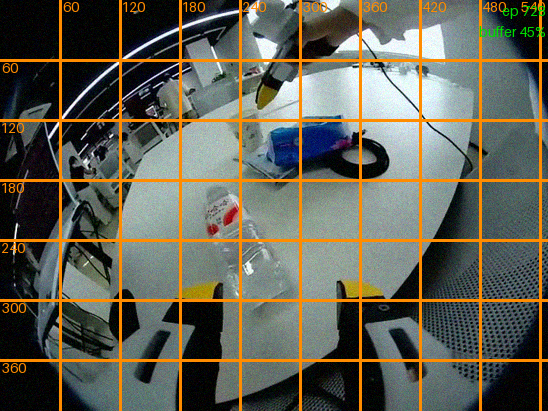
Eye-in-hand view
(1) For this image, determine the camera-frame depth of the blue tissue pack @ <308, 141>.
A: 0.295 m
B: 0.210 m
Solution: A
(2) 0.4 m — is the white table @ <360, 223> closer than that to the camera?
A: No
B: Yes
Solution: B
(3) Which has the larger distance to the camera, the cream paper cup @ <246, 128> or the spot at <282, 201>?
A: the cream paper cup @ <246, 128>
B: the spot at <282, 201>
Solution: A
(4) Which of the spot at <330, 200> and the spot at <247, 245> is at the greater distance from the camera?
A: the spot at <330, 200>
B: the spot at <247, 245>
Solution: A
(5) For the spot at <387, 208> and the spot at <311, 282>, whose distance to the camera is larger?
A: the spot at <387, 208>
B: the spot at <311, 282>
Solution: A
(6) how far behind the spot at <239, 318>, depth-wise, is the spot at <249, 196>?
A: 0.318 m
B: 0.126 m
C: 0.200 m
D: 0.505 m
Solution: B
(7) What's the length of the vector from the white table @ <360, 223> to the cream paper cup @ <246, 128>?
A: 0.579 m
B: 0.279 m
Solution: B
